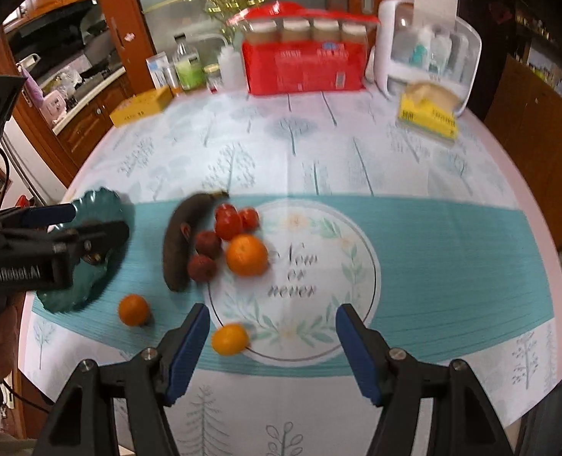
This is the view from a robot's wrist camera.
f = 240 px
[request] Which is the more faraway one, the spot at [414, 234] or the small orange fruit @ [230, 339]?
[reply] the spot at [414, 234]
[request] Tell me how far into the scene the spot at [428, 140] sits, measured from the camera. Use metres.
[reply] 0.387 metres
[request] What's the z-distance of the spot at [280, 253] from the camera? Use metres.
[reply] 0.269 metres
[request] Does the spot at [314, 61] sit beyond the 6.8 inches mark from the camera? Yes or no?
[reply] yes
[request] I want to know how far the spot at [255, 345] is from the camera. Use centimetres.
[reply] 21.4 centimetres
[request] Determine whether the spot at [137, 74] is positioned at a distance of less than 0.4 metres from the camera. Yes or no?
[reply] no
